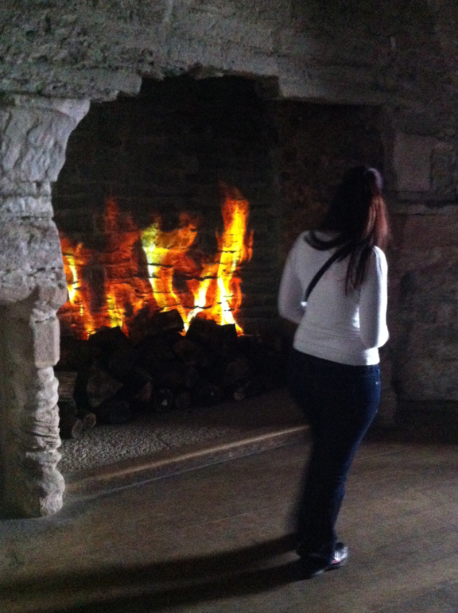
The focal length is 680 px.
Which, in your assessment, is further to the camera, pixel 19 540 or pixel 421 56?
pixel 421 56

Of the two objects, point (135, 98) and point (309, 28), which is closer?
point (309, 28)

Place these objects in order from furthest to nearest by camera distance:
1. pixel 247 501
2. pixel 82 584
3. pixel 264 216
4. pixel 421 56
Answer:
pixel 264 216 > pixel 421 56 > pixel 247 501 > pixel 82 584

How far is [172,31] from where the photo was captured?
3.23 meters

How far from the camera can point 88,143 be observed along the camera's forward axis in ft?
15.5

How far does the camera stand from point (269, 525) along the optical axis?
3194mm

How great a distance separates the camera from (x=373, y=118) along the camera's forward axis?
428 centimetres

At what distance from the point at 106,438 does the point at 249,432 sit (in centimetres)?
85

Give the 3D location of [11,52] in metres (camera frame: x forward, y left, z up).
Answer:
(2.83, 0.90, 1.05)

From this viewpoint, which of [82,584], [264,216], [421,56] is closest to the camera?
[82,584]

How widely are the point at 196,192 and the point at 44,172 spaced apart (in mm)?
2172

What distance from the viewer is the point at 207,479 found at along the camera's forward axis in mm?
3681

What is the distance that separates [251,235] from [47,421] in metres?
2.56

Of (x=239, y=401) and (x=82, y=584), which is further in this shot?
(x=239, y=401)

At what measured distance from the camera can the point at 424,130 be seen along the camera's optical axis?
4219mm

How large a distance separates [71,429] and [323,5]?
9.12 ft

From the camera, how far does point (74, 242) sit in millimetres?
4756

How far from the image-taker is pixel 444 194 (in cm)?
432

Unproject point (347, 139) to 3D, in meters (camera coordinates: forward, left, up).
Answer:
(4.56, -0.79, 1.11)

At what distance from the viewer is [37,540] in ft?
10.0

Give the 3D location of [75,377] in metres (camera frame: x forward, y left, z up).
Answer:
(4.10, 0.92, -0.42)

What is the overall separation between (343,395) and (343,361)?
0.13 m

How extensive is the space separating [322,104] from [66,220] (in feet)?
6.28
